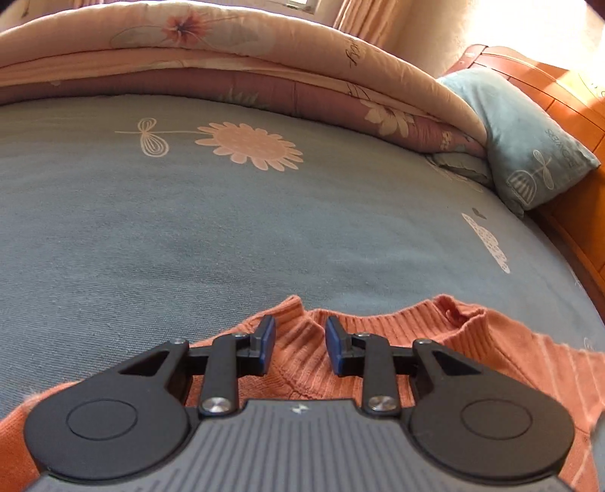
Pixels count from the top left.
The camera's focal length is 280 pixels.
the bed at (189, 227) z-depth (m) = 0.21
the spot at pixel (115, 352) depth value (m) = 0.12
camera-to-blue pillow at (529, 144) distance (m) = 0.56
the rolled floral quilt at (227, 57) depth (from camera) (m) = 0.41
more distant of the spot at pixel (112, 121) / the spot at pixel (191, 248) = spot at pixel (112, 121)
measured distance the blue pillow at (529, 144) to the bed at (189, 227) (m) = 0.88
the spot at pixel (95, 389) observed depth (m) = 0.06
